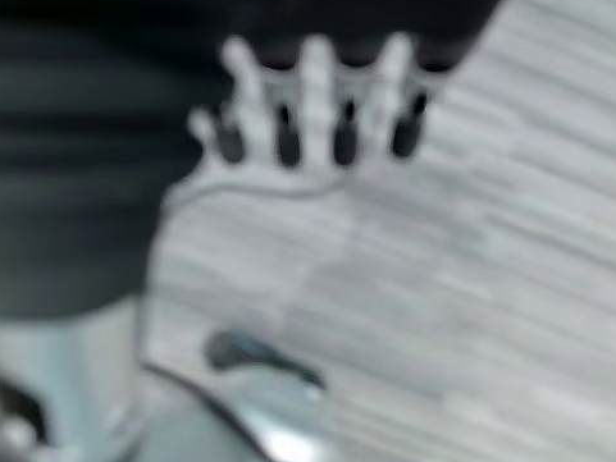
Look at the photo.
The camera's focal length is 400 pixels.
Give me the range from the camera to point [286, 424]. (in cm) 35.5 cm
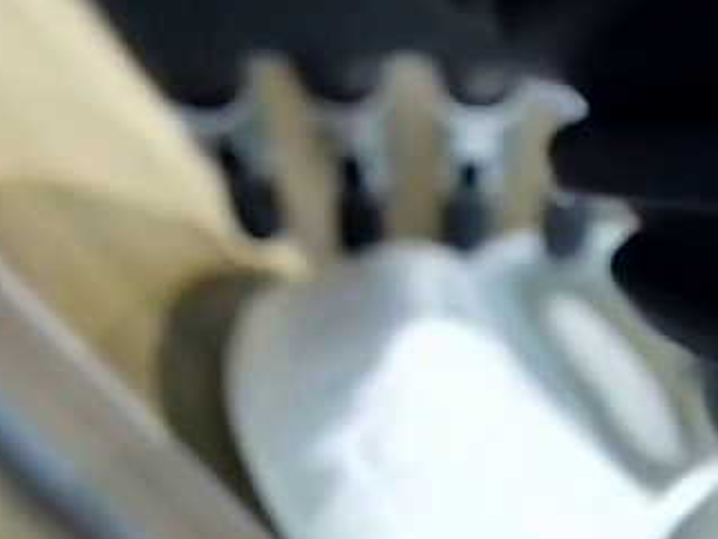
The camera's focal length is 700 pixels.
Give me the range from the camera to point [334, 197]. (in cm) 17.0 cm
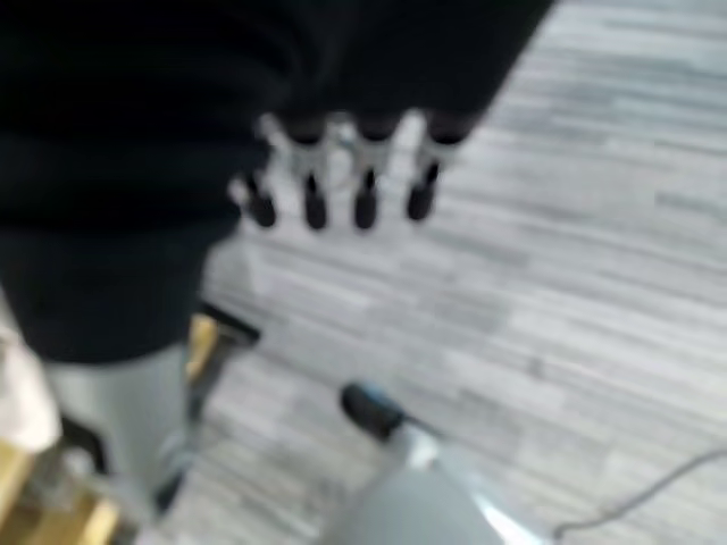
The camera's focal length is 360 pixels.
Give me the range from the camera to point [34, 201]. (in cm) 7.6 cm
